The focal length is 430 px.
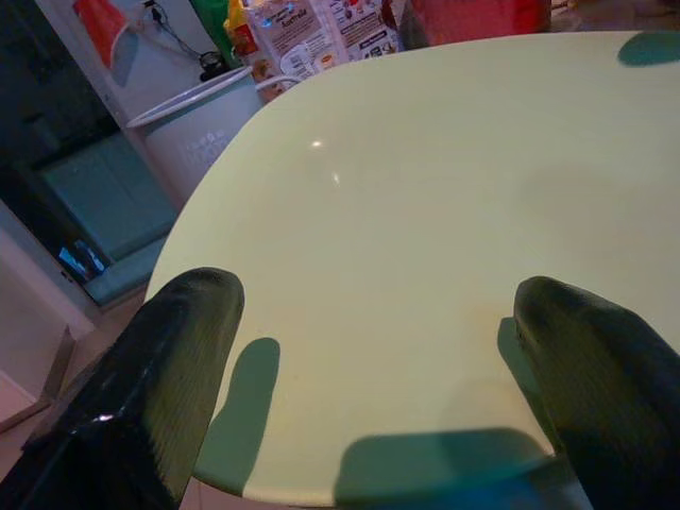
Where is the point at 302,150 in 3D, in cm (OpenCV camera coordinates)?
(-2.1, -5.3, 21.9)

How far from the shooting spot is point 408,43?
43.1cm

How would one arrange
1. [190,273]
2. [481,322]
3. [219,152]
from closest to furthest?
[190,273] → [481,322] → [219,152]

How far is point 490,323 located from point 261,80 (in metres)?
0.374

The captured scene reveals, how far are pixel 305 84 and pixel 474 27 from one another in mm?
189

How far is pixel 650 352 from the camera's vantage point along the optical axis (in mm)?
66

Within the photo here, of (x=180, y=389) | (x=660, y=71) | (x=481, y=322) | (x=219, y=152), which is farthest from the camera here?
(x=219, y=152)

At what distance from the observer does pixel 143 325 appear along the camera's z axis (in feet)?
0.235

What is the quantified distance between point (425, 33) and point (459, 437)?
386 millimetres

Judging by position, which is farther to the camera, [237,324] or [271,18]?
[271,18]

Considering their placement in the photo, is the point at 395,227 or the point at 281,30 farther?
the point at 281,30

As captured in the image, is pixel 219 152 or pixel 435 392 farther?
pixel 219 152

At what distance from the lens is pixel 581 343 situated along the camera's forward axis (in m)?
0.075

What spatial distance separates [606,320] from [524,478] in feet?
0.112

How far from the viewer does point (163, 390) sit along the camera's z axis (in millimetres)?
64

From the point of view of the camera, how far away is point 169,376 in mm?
66

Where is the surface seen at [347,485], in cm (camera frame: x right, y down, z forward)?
(0.1, 4.7, 8.9)

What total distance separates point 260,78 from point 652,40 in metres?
0.335

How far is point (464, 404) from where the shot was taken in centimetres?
9.9

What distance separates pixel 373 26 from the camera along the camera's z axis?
412 millimetres

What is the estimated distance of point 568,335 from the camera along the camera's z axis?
7.9 cm

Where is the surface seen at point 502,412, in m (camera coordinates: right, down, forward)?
(0.034, 0.034, 0.094)
